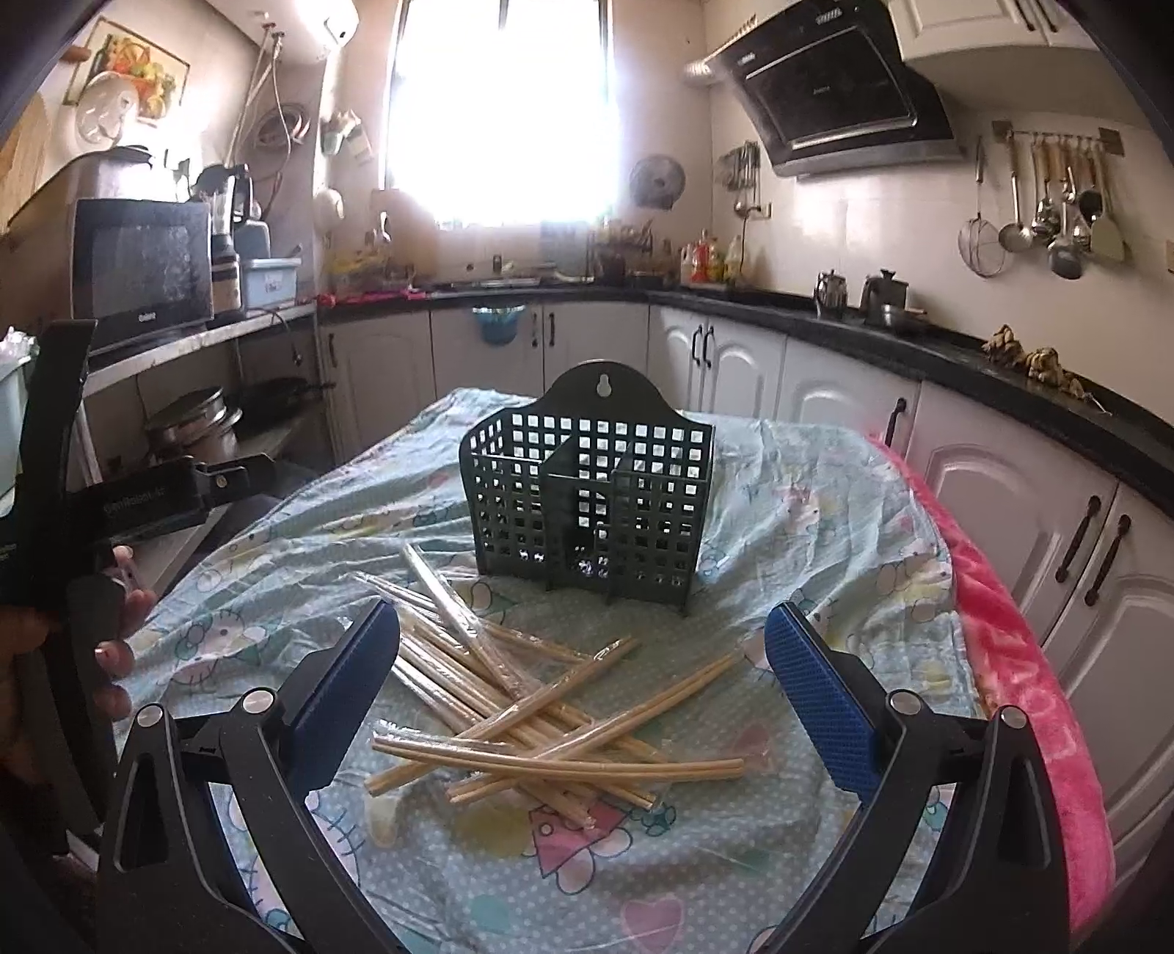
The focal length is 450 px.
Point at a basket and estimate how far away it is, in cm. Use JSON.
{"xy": [585, 485], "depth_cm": 30.4}
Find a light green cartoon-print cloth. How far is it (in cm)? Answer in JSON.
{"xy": [813, 521], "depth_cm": 43.1}
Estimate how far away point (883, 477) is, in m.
0.509
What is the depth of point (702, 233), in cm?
202.4
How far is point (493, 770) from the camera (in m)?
0.187
